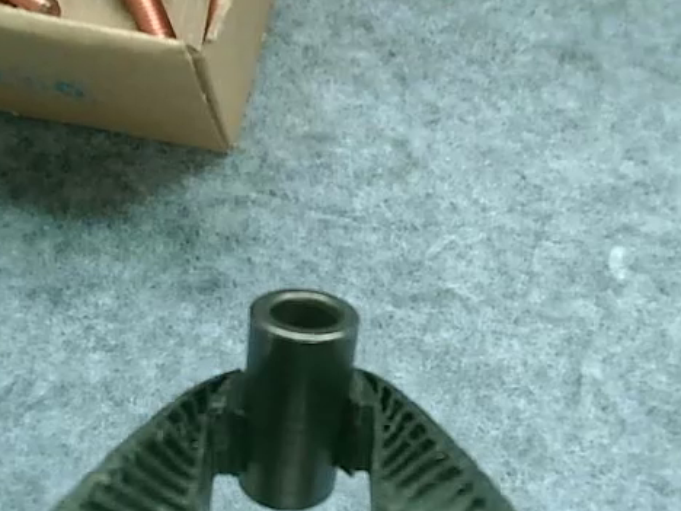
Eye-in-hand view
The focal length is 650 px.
The distance from the camera to the black sleeve at pixel x=301, y=335 is 10.5cm.
The distance separating the black sleeve at pixel x=301, y=335 and pixel x=630, y=312 is roughly 11.1cm.
The Euclidean distance from pixel x=576, y=69 to pixel x=299, y=28 measures 8.4cm.
Measured point to point, pixel x=646, y=8 and pixel x=475, y=28 are 5.2cm apart.
